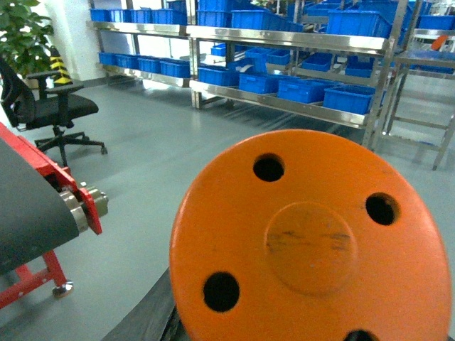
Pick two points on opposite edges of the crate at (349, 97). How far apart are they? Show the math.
Real span: about 36.8 cm
Opposite edges: (325, 94), (372, 101)
Span in the image = sqrt((372 - 325)^2 + (101 - 94)^2) = 48 px
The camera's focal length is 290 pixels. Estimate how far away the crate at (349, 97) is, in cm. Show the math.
Distance = focal length * real span / span in the image = 290 * 36.8 / 48 = 222.3 cm
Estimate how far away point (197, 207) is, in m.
0.079
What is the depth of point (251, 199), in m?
0.081
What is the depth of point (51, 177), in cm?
59.9
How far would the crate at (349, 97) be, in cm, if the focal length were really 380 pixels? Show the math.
Distance = focal length * real span / span in the image = 380 * 36.8 / 48 = 291.3 cm
